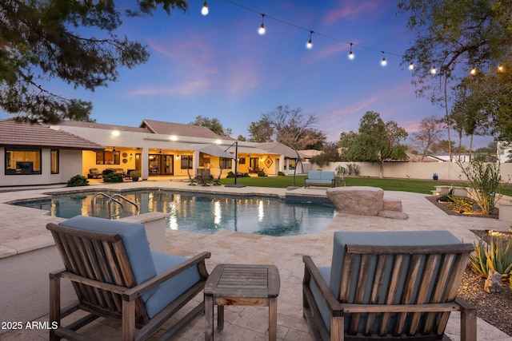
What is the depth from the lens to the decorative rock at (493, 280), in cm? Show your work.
Edge pixels: (492, 270), (492, 292)
True span parallel to the image plane ≈ 24.9 cm
Span in the image = 292 - 270 = 22 px
Focal length ≈ 270 px
Depth = focal length * true span / span in the image = 270 * 24.9 / 22 = 305.6 cm
